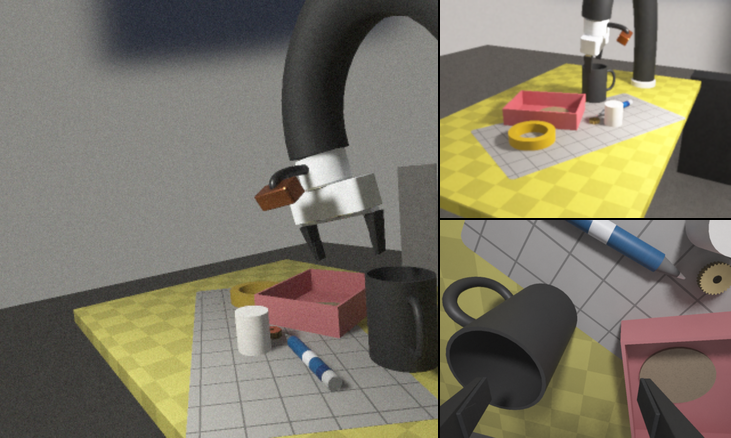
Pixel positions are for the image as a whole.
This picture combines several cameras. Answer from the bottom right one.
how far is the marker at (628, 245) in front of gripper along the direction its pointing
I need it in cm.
The fingertips would draw level with the marker at (628, 245) after a forward move of 9.4 cm.
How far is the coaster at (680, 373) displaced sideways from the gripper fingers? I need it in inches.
Lining my fingers up with the coaster at (680, 373) takes a sideways move of 5.1 in to the right.
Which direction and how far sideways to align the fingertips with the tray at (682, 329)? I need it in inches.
Laterally, the tray at (682, 329) lies away from the gripper tips by 4.2 in to the right.
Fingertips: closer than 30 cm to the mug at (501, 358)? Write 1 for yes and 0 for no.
1
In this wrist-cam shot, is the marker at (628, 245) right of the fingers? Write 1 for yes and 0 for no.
1
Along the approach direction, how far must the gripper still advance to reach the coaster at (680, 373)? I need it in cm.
The gripper's remaining advance to be level with the coaster at (680, 373) is 10.3 cm.
